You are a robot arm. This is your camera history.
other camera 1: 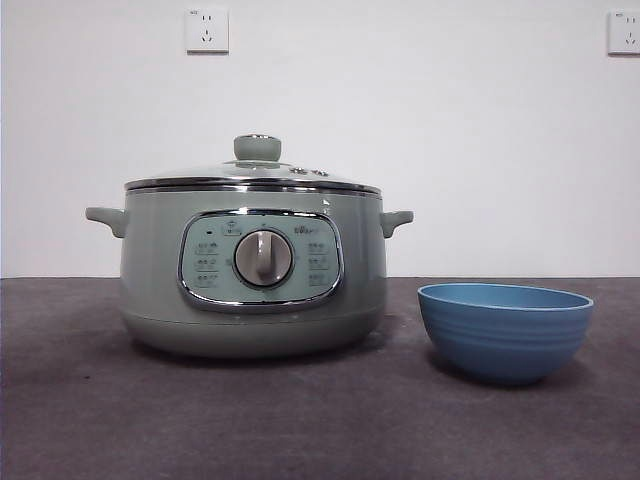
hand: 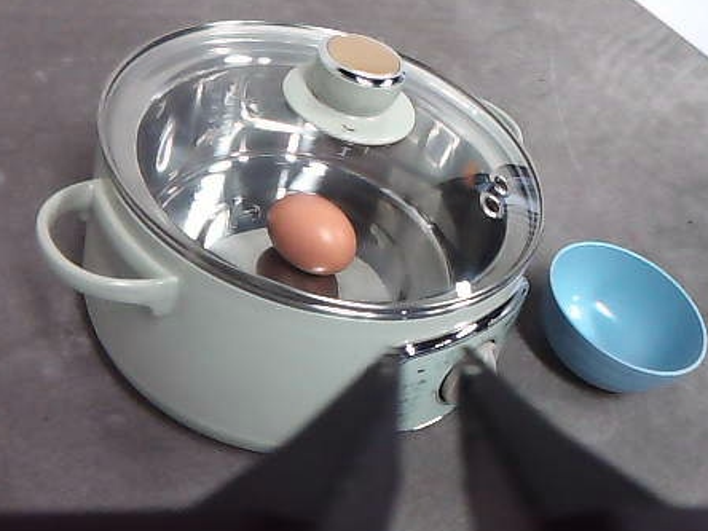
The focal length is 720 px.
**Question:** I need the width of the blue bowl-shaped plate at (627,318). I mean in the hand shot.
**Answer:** 0.114 m

